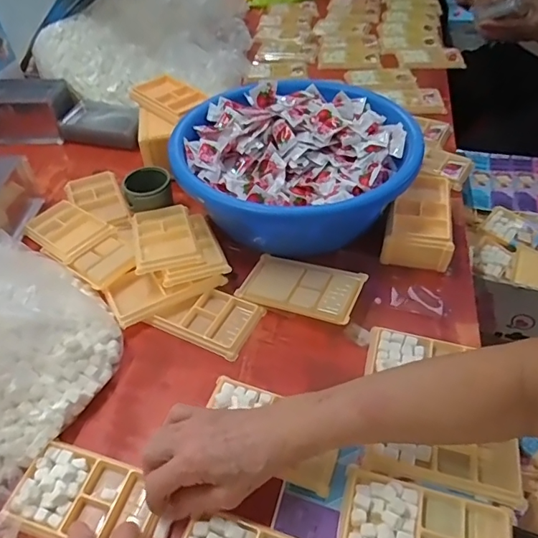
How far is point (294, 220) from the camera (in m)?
0.60
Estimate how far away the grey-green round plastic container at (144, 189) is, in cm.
66.9
